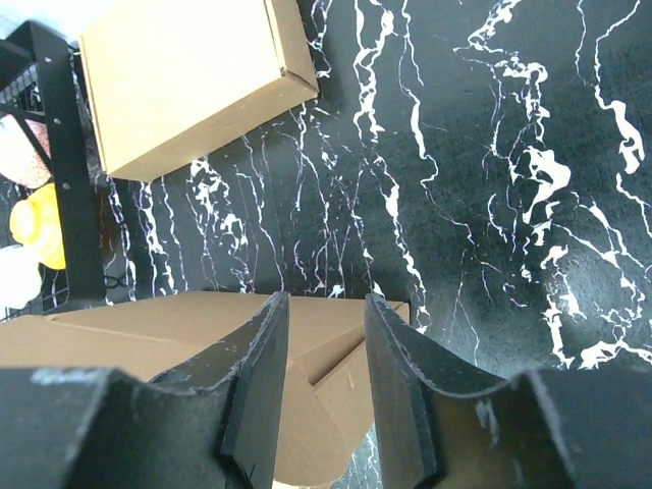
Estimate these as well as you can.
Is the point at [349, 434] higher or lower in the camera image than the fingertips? lower
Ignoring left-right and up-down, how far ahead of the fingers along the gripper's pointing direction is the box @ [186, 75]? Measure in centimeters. 30.2
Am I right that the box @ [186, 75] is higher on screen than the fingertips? yes
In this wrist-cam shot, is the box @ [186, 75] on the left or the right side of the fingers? left
